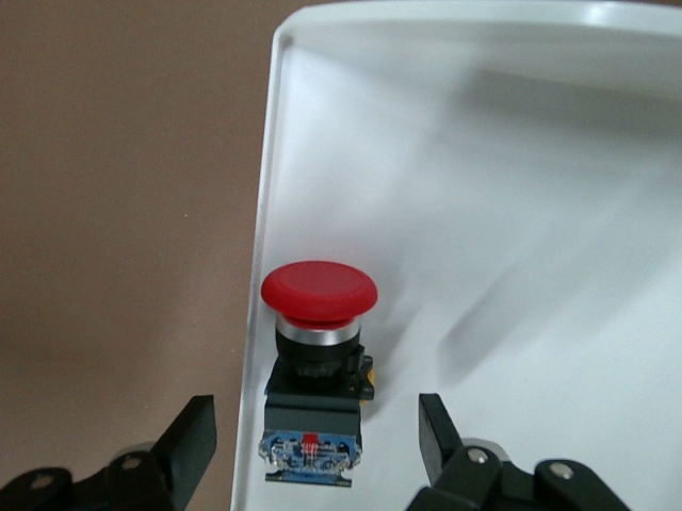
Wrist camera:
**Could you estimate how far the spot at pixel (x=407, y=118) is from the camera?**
It's roughly 6.3 in from the lens.

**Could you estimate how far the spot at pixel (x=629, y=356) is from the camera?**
It's roughly 7.1 in from the lens.

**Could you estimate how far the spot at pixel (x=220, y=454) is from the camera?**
It's roughly 13.4 in from the lens.

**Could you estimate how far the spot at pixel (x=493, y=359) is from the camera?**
It's roughly 7.3 in from the lens.

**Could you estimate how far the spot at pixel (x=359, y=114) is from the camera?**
It's roughly 6.3 in from the lens.

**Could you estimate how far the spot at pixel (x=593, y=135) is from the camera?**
It's roughly 6.2 in from the lens.

